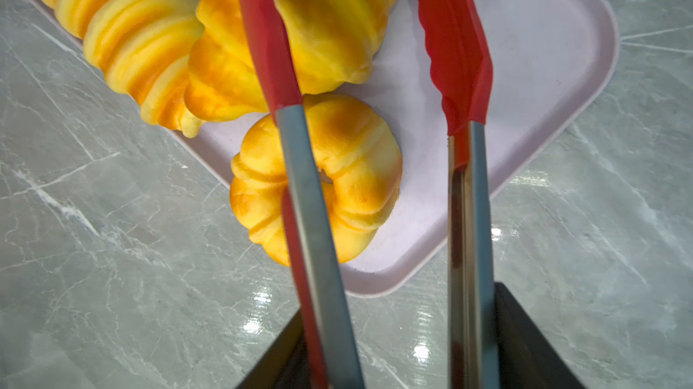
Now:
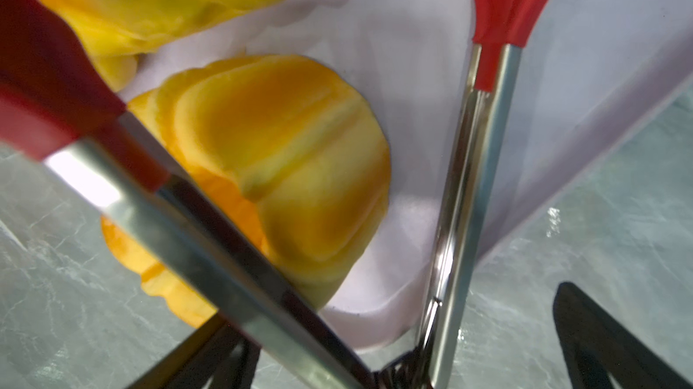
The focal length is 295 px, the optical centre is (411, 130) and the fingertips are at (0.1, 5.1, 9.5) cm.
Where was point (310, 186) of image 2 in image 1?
[368, 171]
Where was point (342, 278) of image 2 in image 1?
[374, 233]
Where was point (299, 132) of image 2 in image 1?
[362, 141]
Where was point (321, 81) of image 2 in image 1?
[367, 113]
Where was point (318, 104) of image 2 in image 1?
[368, 126]
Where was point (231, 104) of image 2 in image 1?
[330, 121]
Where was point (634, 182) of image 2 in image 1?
[548, 178]
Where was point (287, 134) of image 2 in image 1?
[356, 141]
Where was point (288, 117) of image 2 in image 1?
[356, 131]
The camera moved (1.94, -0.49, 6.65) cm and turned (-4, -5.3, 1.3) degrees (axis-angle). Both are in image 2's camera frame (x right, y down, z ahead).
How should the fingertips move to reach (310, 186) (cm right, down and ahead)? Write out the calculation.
In image 1: (368, 171)
Lens distortion: small
Corrected for the turn = (368, 171) rotated by (4, 5.3, -1.3) degrees = (396, 151)
Shift in x = 396 − 310 = 86 px
Pixels from centre = 396 − 411 = -15 px
Depth = (focal length × move right − pixels from centre × move ahead) / shift = (295 × 1.94 − (-15) × 6.65) / 86 = (572.3 − (-99.75)) / 86 = 672.05 / 86 = 7.8 cm
Right of the camera = (x − centre x) × depth / focal length = (310 − 411) × 7.8 / 295 = -2.7 cm
Down from the camera = (y − centre y) × depth / focal length = (186 − 130) × 7.8 / 295 = 1.5 cm
From the fingertips = (right, down, depth) − fingertips = (-2.7, 1.5, 7.8) − (0.1, 5.1, 9.5) = (-2.8, -3.6, -1.7) cm
Between the fingers? no
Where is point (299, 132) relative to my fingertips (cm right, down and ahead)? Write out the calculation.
In image 1: (362, 141)
Lens distortion: small
Corrected for the turn = (362, 141) rotated by (4, 5.3, -1.3) degrees = (390, 121)
Shift in x = 390 − 299 = 91 px
Pixels from centre = 390 − 411 = -21 px
Depth = (focal length × move right − pixels from centre × move ahead) / shift = (295 × 1.94 − (-21) × 6.65) / 91 = (572.3 − (-139.65)) / 91 = 711.95 / 91 = 7.8 cm
Right of the camera = (x − centre x) × depth / focal length = (299 − 411) × 7.8 / 295 = -3.0 cm
Down from the camera = (y − centre y) × depth / focal length = (132 − 130) × 7.8 / 295 = 0.1 cm
From the fingertips = (right, down, depth) − fingertips = (-3.0, 0.1, 7.8) − (0.1, 5.1, 9.5) = (-3.1, -5.0, -1.7) cm
Between the fingers? no
